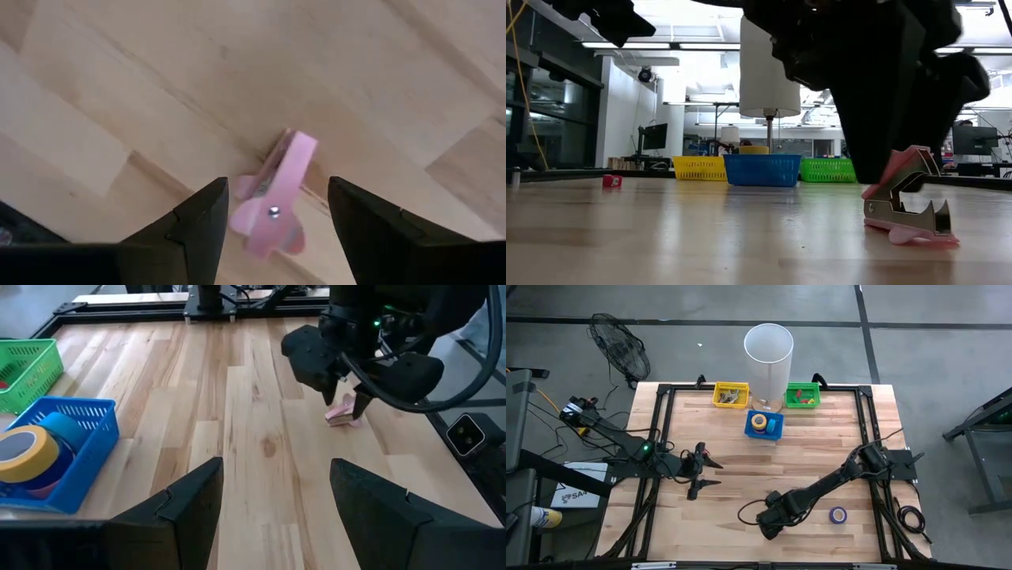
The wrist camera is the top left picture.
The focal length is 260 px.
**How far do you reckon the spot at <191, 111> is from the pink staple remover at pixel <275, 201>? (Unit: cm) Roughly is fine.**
Somewhere around 6 centimetres.

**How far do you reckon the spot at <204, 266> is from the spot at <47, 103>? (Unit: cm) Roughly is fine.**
Somewhere around 13 centimetres.

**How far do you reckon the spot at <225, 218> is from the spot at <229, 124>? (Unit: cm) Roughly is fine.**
Somewhere around 5 centimetres.

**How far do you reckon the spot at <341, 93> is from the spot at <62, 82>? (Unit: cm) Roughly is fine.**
Somewhere around 14 centimetres.

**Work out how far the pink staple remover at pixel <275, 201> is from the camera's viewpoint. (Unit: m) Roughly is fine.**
Somewhere near 0.10 metres.

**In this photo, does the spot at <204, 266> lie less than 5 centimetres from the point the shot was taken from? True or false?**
False.

